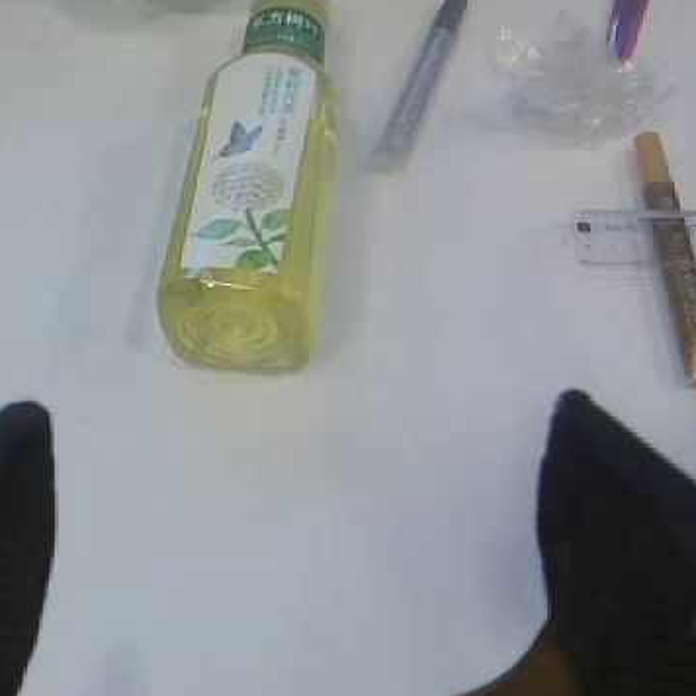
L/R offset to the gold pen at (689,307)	right: 6.4 in
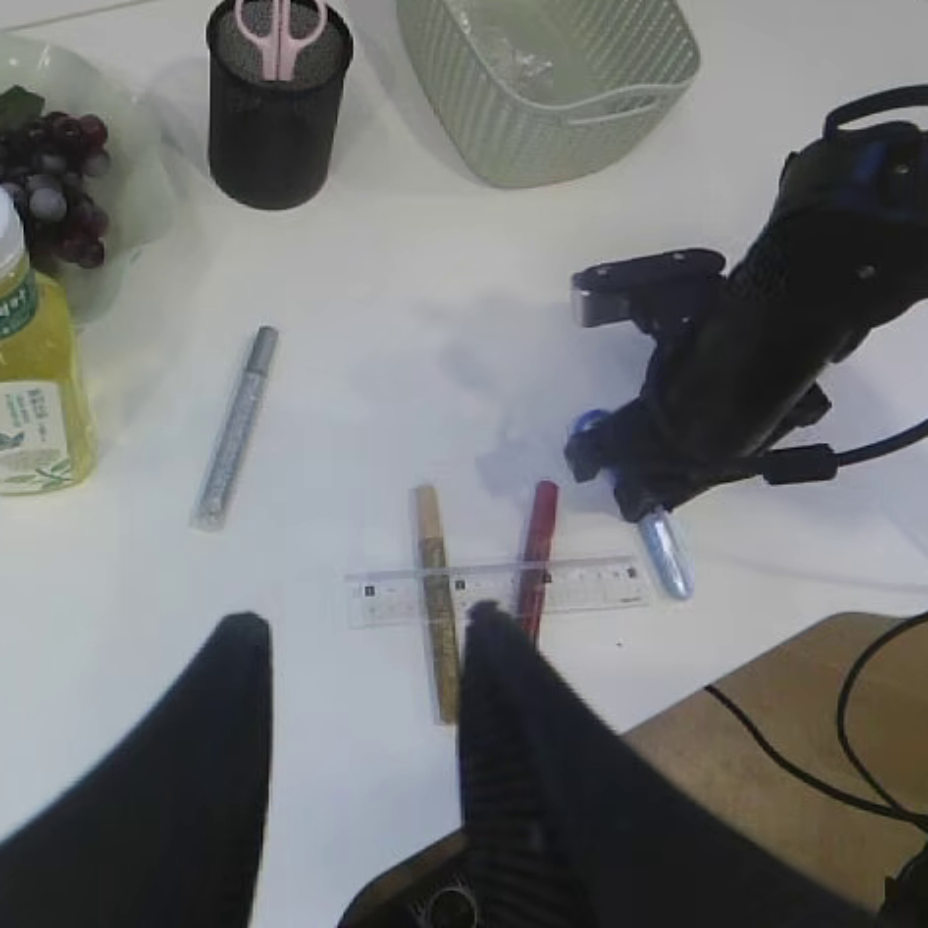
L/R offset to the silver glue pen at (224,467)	left: 2.9 in
